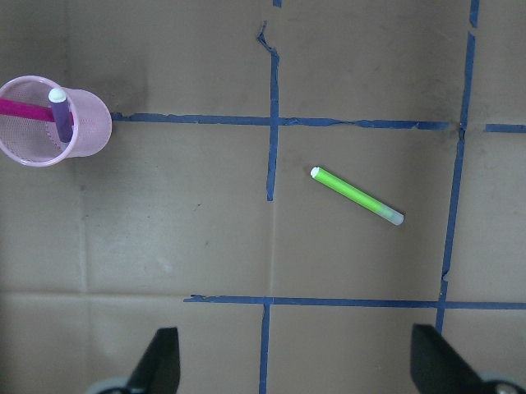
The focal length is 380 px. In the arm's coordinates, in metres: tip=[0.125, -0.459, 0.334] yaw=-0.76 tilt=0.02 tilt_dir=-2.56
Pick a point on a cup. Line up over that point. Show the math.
Cup: pixel (90, 135)
Going straight down, the gripper lands at: (275, 213)
Gap right in the image ≈ -0.203 m
Gap up in the image ≈ 0.101 m
Image right, in the arm's axes = (cos(yaw), sin(yaw)) = (cos(-0.76), sin(-0.76)) = (0.725, -0.689)
Image up, in the arm's axes = (-sin(yaw), cos(yaw)) = (0.689, 0.725)
Move = gap right × image right + gap up × image up = -0.203 × (0.725, -0.689) + 0.101 × (0.689, 0.725) = (-0.078, 0.213) m
Target = tip + move = (0.125, -0.459) + (-0.078, 0.213) = (0.047, -0.246) m
Length of the move = √((-0.078)² + 0.213²) = 0.227 m
Lined up to begin with (within 0.02 m)? 0.227 ≥ 0.02, so no
